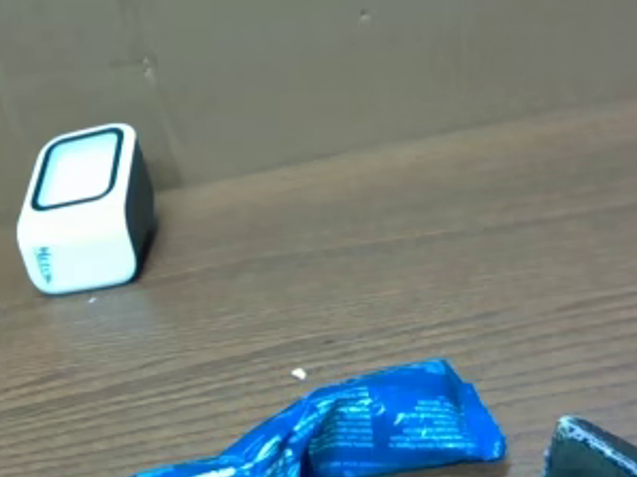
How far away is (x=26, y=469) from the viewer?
363mm

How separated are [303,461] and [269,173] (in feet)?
1.196

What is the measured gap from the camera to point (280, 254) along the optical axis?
507 mm

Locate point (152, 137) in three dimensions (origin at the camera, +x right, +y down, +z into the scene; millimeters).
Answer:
(-157, -96, 634)

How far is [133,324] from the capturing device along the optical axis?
46.6 centimetres

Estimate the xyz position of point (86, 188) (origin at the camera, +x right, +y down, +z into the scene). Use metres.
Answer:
(-0.180, -0.038, 0.514)

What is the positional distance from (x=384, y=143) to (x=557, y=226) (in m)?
0.208

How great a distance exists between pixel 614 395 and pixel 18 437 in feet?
1.028

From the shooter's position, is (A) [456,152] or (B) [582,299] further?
(A) [456,152]

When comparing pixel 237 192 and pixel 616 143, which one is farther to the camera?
pixel 237 192

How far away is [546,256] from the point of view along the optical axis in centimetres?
44.3

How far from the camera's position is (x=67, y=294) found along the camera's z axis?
1.705 feet

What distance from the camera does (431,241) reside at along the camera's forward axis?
1.582 feet

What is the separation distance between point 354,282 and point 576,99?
289mm

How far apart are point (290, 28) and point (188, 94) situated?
4.30 inches

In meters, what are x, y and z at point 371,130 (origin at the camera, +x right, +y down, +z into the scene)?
(0.045, -0.097, 0.632)

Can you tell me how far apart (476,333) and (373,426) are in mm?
106

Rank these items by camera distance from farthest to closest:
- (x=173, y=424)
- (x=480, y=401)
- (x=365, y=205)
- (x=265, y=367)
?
1. (x=365, y=205)
2. (x=265, y=367)
3. (x=173, y=424)
4. (x=480, y=401)

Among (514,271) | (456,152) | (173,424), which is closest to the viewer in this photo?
(173,424)

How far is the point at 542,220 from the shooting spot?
47.8 cm

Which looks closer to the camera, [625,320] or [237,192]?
[625,320]

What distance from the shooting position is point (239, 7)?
1.880 ft

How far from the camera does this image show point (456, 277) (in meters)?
0.443
